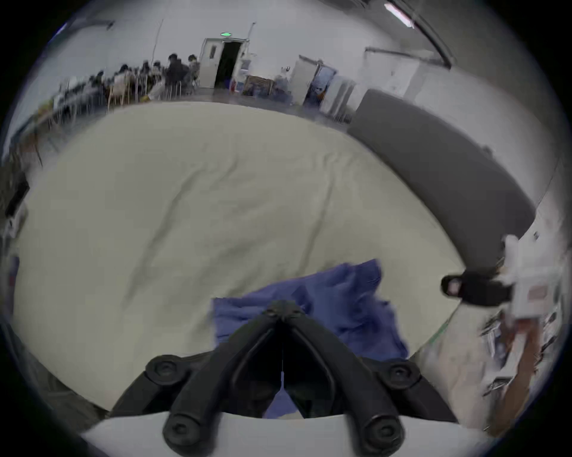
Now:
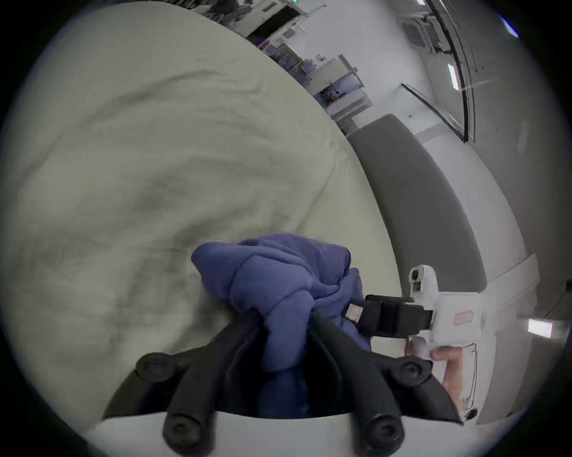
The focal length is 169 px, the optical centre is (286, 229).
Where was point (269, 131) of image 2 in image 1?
[242, 188]
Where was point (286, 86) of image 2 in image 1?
[259, 125]
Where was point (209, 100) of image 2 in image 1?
[189, 186]
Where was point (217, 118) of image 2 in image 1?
[197, 200]
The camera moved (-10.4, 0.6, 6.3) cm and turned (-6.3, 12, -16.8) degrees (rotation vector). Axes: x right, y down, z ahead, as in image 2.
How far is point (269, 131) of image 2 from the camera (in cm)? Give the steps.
In image 1: (242, 188)
Lens distortion: too large to triangulate
Estimated depth ≈ 26.1 cm
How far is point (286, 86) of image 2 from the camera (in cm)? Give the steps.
In image 1: (259, 125)
Lens distortion: too large to triangulate
Estimated depth ≈ 53.8 cm
